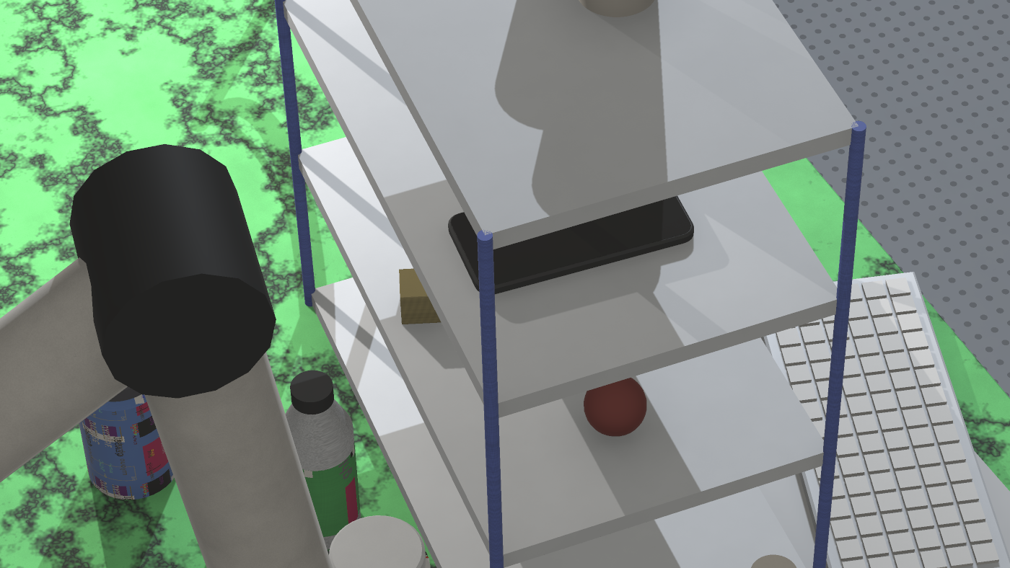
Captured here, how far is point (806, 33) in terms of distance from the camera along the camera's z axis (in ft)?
12.721

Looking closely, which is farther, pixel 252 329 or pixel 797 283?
pixel 797 283

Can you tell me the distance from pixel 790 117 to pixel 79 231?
520 millimetres

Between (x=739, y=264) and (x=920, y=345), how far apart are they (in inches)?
15.44

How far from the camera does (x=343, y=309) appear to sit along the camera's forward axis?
2342mm

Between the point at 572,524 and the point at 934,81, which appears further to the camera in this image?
the point at 934,81

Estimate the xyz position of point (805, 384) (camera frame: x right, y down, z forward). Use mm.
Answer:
(226, 76, 2276)

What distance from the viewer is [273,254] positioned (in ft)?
7.890

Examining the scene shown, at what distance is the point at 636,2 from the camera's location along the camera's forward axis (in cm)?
188.3

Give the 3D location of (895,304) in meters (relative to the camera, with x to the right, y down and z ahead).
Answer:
(0.301, 0.016, 2.330)

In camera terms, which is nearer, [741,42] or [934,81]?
[741,42]

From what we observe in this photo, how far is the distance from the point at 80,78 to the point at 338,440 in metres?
0.566

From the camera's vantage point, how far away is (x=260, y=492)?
156.5cm

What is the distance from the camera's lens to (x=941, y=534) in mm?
2175

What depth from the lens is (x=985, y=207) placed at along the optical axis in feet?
11.991

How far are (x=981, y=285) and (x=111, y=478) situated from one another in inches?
63.24

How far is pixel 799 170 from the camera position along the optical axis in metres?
2.458
